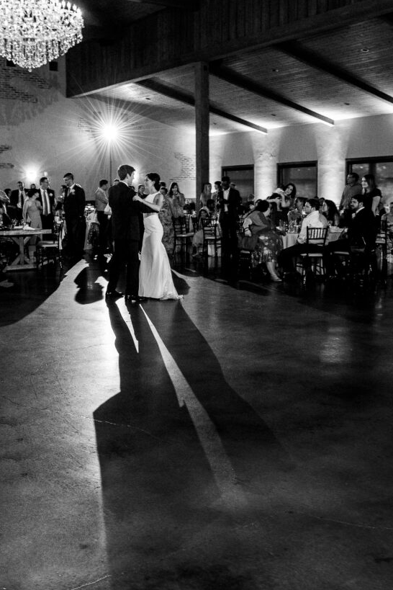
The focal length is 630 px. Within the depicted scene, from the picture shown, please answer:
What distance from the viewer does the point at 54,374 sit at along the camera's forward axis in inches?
165

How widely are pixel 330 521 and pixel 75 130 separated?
52.2 feet

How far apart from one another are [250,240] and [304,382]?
506 centimetres

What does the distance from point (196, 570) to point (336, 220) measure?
28.8ft

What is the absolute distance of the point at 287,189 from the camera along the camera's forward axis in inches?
468

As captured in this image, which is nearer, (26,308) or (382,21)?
(26,308)

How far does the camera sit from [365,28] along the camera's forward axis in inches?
443

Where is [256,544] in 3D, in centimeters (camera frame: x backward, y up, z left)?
(-216, -84, -20)

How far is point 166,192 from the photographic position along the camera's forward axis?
11.9m

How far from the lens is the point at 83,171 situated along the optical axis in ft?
56.2

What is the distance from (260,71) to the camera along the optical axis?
14.2 meters

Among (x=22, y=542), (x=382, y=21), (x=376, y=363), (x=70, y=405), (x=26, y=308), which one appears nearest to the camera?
(x=22, y=542)

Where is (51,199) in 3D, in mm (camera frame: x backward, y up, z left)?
(-12969, 1968, 2980)

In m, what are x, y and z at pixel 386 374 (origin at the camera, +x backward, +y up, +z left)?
(-4.21, -0.52, -1.26)

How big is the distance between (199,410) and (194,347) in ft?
4.81

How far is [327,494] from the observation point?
2.52 metres

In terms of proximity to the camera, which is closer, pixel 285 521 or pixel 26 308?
pixel 285 521

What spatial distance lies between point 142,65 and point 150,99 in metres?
2.89

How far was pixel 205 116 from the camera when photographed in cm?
1260

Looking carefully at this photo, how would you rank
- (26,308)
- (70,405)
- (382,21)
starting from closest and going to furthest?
(70,405), (26,308), (382,21)

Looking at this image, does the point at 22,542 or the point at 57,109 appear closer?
the point at 22,542

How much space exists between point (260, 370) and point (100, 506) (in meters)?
2.06

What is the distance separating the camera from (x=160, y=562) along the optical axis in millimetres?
2054
